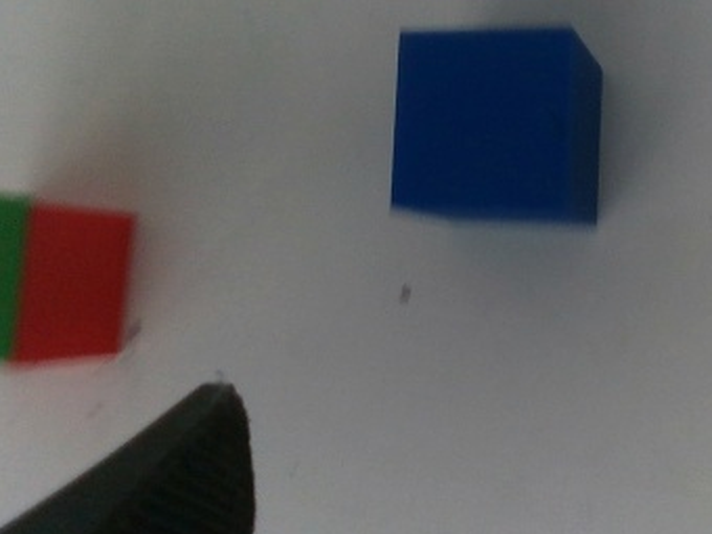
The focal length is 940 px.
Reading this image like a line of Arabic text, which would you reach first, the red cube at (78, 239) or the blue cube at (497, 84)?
the blue cube
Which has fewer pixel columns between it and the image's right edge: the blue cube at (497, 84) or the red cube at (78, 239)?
the blue cube
